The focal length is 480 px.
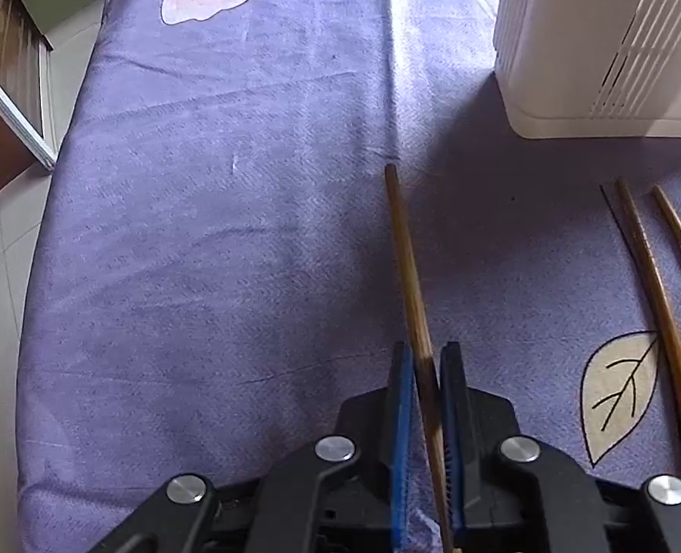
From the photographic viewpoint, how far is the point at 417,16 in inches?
8.79

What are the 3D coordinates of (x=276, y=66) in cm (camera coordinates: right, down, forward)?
(-3.5, -10.4, 22.1)

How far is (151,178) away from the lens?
0.205 metres

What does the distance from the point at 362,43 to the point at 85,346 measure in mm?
193

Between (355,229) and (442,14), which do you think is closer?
(355,229)

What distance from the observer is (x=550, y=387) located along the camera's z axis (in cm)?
15.1

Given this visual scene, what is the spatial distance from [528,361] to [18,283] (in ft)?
4.301

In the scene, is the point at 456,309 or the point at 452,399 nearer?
the point at 452,399

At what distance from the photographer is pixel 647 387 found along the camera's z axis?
5.70 inches

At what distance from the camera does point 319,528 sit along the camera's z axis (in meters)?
0.069

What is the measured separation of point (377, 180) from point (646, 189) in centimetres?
11.9

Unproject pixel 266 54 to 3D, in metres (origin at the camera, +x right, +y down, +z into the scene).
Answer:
(-0.042, -0.113, 0.225)

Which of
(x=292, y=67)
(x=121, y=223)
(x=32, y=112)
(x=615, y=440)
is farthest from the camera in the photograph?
(x=32, y=112)

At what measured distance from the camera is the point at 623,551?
0.059m

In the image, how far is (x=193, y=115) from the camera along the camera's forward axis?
0.708 feet

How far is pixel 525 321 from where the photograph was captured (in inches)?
6.33

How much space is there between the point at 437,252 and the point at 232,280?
0.079 m

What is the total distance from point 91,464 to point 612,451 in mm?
197

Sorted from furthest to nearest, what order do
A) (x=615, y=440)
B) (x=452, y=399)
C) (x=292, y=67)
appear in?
1. (x=292, y=67)
2. (x=615, y=440)
3. (x=452, y=399)

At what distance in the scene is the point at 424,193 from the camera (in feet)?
0.605

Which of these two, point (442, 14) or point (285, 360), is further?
point (442, 14)

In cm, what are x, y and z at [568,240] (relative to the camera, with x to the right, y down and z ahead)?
(8.9, -1.3, 16.9)
